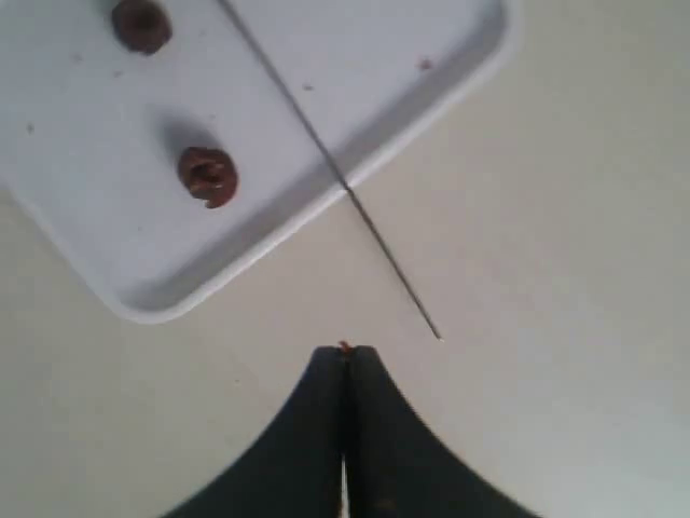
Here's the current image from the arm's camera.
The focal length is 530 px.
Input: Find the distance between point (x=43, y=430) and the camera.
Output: 0.279 m
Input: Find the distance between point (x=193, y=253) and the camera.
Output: 0.274 m
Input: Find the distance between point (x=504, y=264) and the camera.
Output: 0.272 m
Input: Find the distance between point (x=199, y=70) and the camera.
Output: 0.270 m
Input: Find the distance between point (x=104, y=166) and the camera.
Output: 0.272 m
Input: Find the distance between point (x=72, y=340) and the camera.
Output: 0.276 m
